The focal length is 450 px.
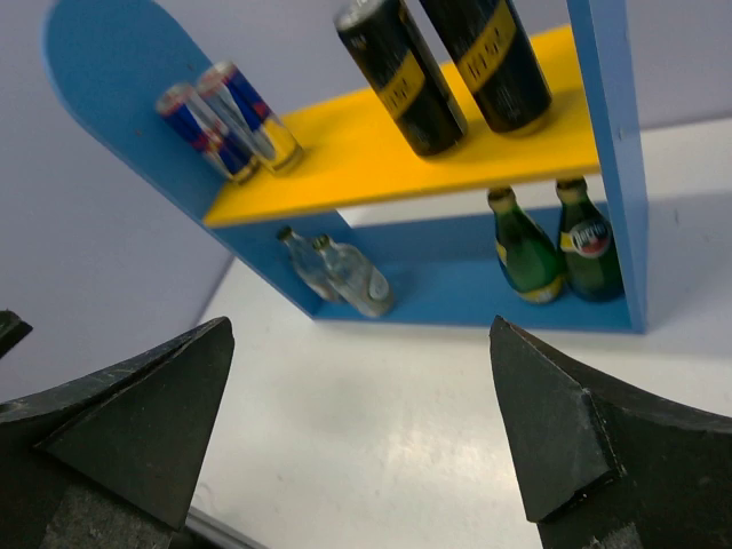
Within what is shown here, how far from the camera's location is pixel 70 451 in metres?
0.072

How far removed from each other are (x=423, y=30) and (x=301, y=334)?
528 mm

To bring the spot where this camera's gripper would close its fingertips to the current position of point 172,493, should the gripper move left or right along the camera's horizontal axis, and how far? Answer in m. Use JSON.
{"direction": "left", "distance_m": 0.043}

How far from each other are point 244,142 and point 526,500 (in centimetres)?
50.3

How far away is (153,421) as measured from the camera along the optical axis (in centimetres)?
9.8

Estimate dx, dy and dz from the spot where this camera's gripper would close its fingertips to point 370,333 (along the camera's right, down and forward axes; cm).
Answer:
(-0.3, 7.8, 56.0)

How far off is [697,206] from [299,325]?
2.028 ft

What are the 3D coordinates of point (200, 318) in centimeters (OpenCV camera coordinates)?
(-38.0, 10.1, 97.5)

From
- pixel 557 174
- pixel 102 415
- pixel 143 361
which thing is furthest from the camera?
pixel 557 174

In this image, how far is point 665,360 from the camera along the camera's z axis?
48.0cm

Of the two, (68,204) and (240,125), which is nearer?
(240,125)

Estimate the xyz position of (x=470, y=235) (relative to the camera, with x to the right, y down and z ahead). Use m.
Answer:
(0.149, -0.058, 0.704)

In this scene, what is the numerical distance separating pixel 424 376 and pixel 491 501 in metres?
0.177

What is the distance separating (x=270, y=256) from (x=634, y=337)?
1.658 ft

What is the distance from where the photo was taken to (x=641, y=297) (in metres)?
0.460

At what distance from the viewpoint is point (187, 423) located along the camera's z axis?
0.114 meters

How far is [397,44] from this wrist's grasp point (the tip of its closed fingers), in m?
0.268

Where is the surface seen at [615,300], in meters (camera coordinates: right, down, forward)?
(0.286, 0.033, 0.531)

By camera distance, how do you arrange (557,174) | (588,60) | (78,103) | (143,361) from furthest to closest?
(78,103), (557,174), (588,60), (143,361)

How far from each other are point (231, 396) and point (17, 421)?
2.558ft

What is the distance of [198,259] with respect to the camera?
3.226 feet

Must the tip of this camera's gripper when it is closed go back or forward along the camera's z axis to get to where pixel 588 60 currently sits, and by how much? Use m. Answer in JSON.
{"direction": "forward", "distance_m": 0.115}

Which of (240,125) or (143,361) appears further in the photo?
(240,125)

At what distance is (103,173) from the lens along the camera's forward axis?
823mm

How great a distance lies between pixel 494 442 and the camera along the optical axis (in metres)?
0.523

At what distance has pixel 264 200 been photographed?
546 mm

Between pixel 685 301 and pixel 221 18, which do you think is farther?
pixel 221 18
